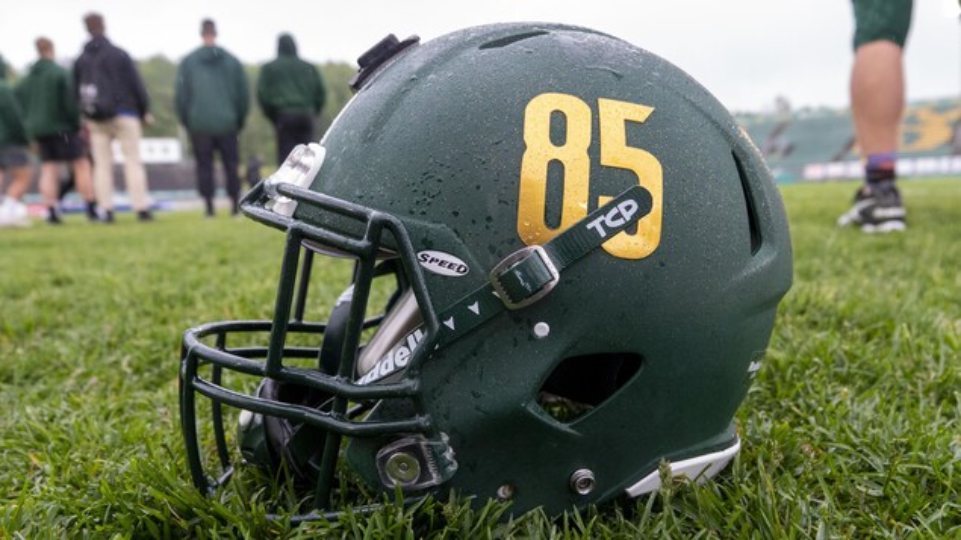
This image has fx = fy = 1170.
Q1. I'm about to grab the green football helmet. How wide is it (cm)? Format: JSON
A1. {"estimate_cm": 27.6}

